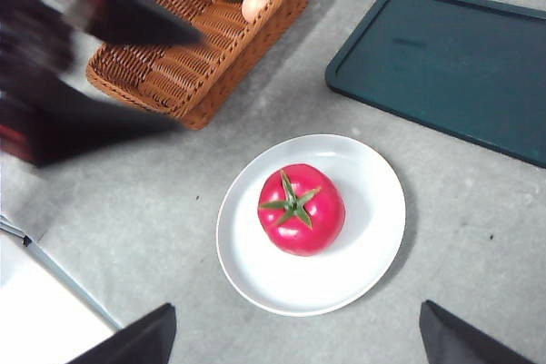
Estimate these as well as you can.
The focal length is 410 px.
Q: Ignoring left-right and up-down, how far ahead of the fingers along the tool axis is the tomato located at (300, 211)? Roughly is fine.
A: about 212 mm
Q: how do i move the hand so it points straight at the flat dark tray located at (464, 73), left/right and up/down
Roughly is fine.
A: right by 168 mm, up by 56 mm
Q: Along the approach axis only, how far from the fingertips to the flat dark tray located at (464, 73)? Roughly is fine.
A: about 336 mm
Q: In gripper-forward terms, how far away is the pale round plate located at (372, 228) from the tips? Roughly is fine.
A: about 245 mm
Q: How far must the arm move sideways so the gripper is aligned with the pale round plate located at (372, 228)? Roughly is fine.
A: right by 69 mm
